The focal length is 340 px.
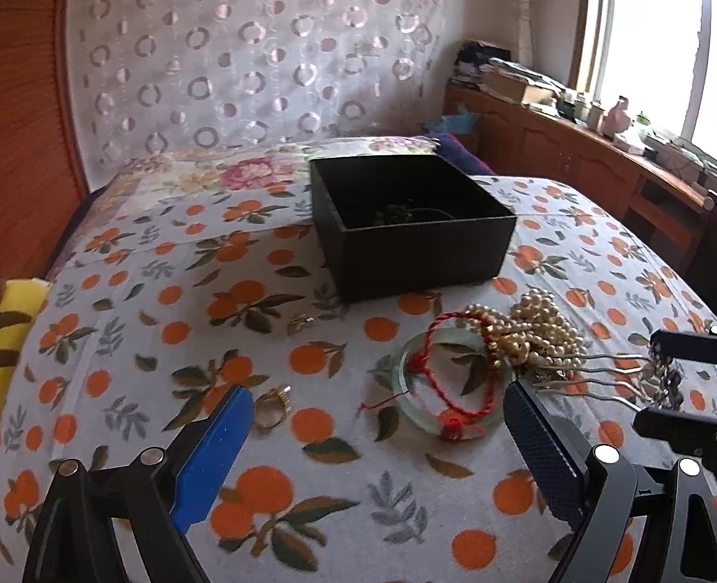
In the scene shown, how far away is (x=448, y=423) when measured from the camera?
5.89 inches

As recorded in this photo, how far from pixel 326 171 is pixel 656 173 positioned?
1321 millimetres

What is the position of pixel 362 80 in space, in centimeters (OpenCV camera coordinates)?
(0.7, -131.8, 180.8)

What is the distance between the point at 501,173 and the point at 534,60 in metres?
0.892

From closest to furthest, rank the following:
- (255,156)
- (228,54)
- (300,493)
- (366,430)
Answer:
(300,493)
(366,430)
(255,156)
(228,54)

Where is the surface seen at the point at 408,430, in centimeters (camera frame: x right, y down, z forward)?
(2.5, 7.0, 15.7)

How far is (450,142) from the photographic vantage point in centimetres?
134.4

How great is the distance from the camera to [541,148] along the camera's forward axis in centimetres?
137.4

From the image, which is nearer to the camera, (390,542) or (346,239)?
(390,542)

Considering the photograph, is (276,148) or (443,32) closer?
(276,148)

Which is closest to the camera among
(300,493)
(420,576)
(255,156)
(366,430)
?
(420,576)

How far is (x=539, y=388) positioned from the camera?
0.173 meters

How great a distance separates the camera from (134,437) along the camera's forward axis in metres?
0.140

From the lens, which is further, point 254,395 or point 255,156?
point 255,156

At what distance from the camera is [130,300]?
0.219 m

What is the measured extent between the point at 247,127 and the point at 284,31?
0.636 m

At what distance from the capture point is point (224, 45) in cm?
142.6

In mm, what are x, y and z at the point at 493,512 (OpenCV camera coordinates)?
(61, 102, 121)

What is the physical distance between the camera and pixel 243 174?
1.065 metres

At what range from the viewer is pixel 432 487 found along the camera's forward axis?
134 mm

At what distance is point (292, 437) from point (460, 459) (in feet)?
0.273

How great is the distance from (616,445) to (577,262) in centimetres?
19.4

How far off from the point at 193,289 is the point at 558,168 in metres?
1.623
